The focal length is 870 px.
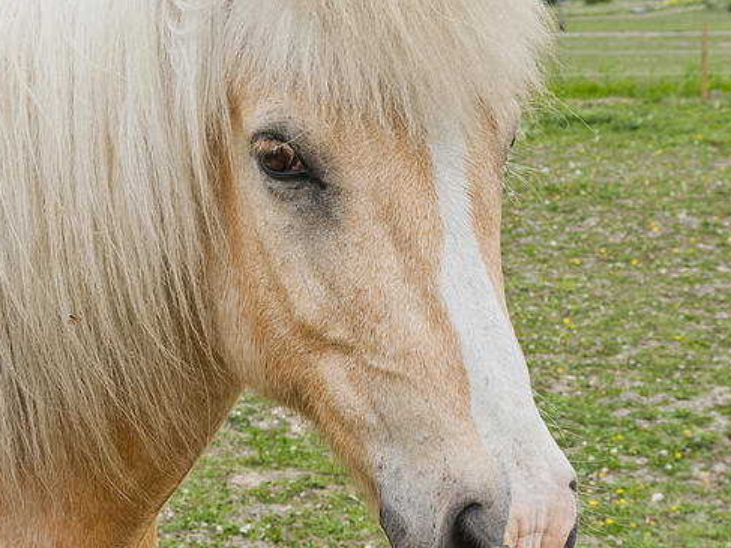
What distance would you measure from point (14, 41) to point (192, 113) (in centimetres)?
41

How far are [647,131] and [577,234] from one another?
5652 millimetres

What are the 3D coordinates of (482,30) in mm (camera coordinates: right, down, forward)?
(211, -441, 1581)

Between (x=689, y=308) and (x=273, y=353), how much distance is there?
20.6 ft

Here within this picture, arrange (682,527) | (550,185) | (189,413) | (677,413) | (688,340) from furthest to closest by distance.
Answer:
(550,185), (688,340), (677,413), (682,527), (189,413)

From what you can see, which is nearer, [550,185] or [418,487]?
[418,487]

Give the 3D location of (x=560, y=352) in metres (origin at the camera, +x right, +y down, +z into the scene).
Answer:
(1.40, 0.56, 6.38)

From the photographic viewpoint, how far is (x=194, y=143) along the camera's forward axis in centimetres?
155

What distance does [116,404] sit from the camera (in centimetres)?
171

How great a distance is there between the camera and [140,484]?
1.79 meters

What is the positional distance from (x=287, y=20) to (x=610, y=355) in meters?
5.34

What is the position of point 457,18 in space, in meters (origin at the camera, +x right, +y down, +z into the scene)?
(0.16, -0.46, 1.55)

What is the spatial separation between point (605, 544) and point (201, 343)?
10.2ft

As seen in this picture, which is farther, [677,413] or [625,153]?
[625,153]

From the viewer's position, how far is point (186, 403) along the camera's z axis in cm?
179

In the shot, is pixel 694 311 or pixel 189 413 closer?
pixel 189 413

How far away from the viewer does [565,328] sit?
6789mm

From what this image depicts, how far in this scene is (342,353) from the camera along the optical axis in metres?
1.53

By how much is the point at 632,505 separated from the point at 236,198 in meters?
3.60

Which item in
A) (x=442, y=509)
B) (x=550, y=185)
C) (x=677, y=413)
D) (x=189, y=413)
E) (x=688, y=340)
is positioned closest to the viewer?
(x=442, y=509)

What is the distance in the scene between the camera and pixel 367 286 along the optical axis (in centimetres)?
148

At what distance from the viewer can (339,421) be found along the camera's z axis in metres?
1.58

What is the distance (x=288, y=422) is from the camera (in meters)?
5.48
